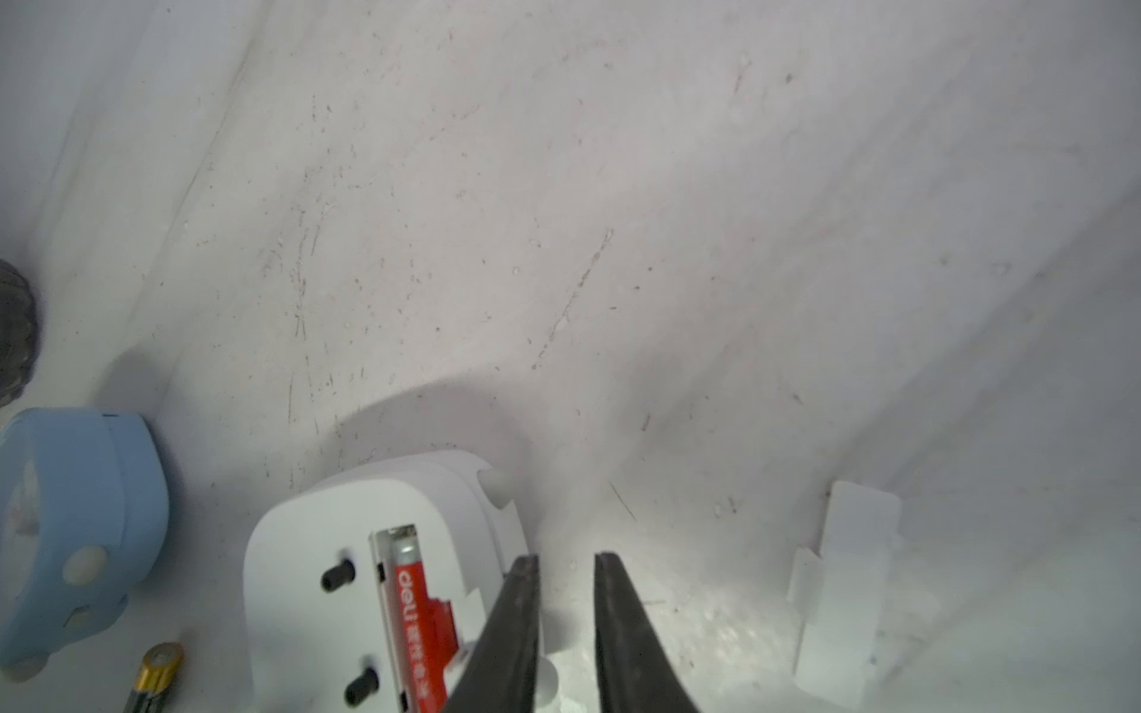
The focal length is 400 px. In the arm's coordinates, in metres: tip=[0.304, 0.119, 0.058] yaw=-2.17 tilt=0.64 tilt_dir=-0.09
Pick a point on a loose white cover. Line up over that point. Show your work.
Loose white cover: pixel (851, 586)
Where the gripper would land: (608, 519)
Offset right in the picture ~ 0.070 m
Offset up in the picture ~ -0.010 m
Picture right, in the arm's axes = (cos(yaw), sin(yaw)) = (cos(-2.17), sin(-2.17)) = (-0.564, -0.826)
Picture up, in the arm's axes = (-sin(yaw), cos(yaw)) = (0.826, -0.564)
Move = offset right * picture right + offset up * picture up = 0.070 * (-0.564, -0.826) + (-0.010) * (0.826, -0.564) = (-0.048, -0.052) m
Target = tip + move = (0.304, 0.119) + (-0.048, -0.052) = (0.256, 0.067) m
Distance to move = sqrt((-0.048)**2 + (-0.052)**2) = 0.071 m
Lined up before the move (within 0.02 m)? 0.071 >= 0.02, so no
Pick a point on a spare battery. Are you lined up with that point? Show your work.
Spare battery: pixel (155, 672)
Where the gripper would land: (608, 519)
Offset right in the picture ~ -0.213 m
Offset up in the picture ~ -0.086 m
Picture right, in the arm's axes = (cos(yaw), sin(yaw)) = (cos(-2.17), sin(-2.17)) = (-0.564, -0.826)
Picture up, in the arm's axes = (-sin(yaw), cos(yaw)) = (0.826, -0.564)
Move = offset right * picture right + offset up * picture up = -0.213 * (-0.564, -0.826) + (-0.086) * (0.826, -0.564) = (0.049, 0.224) m
Target = tip + move = (0.304, 0.119) + (0.049, 0.224) = (0.353, 0.343) m
Distance to move = sqrt(0.049**2 + 0.224**2) = 0.229 m
Lined up (within 0.02 m)? 0.229 >= 0.02, so no
